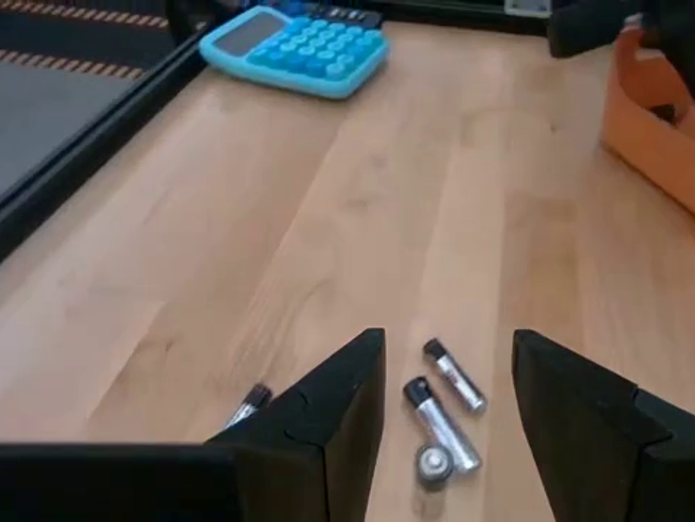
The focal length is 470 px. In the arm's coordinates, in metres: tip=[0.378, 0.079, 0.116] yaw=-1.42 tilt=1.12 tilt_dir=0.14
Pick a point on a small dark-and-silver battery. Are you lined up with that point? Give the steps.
Small dark-and-silver battery: at (432, 458)
Spot straight below the gripper: (435, 515)
Offset right in the image ≈ -0.001 m
Offset up in the image ≈ 0.022 m
Image right, in the arm's axes = (cos(yaw), sin(yaw)) = (cos(-1.42), sin(-1.42)) = (0.150, -0.989)
Image up, in the arm's axes = (-sin(yaw), cos(yaw)) = (0.989, 0.150)
Move = offset right × image right + offset up × image up = -0.001 × (0.150, -0.989) + 0.022 × (0.989, 0.150) = (0.022, 0.004) m
Target = tip + move = (0.378, 0.079) + (0.022, 0.004) = (0.400, 0.083) m
Distance to move = √(0.022² + 0.004²) = 0.022 m
Lined up (within 0.02 m)? 0.022 ≥ 0.02, so no
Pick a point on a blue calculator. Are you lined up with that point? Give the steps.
Blue calculator: at (306, 55)
Spot straight below the gripper: (435, 515)
Offset right in the image ≈ -0.106 m
Offset up in the image ≈ 0.363 m
Image right, in the arm's axes = (cos(yaw), sin(yaw)) = (cos(-1.42), sin(-1.42)) = (0.150, -0.989)
Image up, in the arm's axes = (-sin(yaw), cos(yaw)) = (0.989, 0.150)
Move = offset right × image right + offset up × image up = -0.106 × (0.150, -0.989) + 0.363 × (0.989, 0.150) = (0.343, 0.159) m
Target = tip + move = (0.378, 0.079) + (0.343, 0.159) = (0.721, 0.238) m
Distance to move = √(0.343² + 0.159²) = 0.378 m
Lined up (within 0.02 m)? 0.378 ≥ 0.02, so no
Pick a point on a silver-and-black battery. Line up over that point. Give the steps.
Silver-and-black battery: at (437, 355)
Spot straight below the gripper: (435, 515)
Offset right in the image ≈ 0.003 m
Offset up in the image ≈ 0.072 m
Image right, in the arm's axes = (cos(yaw), sin(yaw)) = (cos(-1.42), sin(-1.42)) = (0.150, -0.989)
Image up, in the arm's axes = (-sin(yaw), cos(yaw)) = (0.989, 0.150)
Move = offset right × image right + offset up × image up = 0.003 × (0.150, -0.989) + 0.072 × (0.989, 0.150) = (0.072, 0.008) m
Target = tip + move = (0.378, 0.079) + (0.072, 0.008) = (0.450, 0.087) m
Distance to move = √(0.072² + 0.008²) = 0.072 m
Lined up already (within 0.02 m)? 0.072 ≥ 0.02, so no
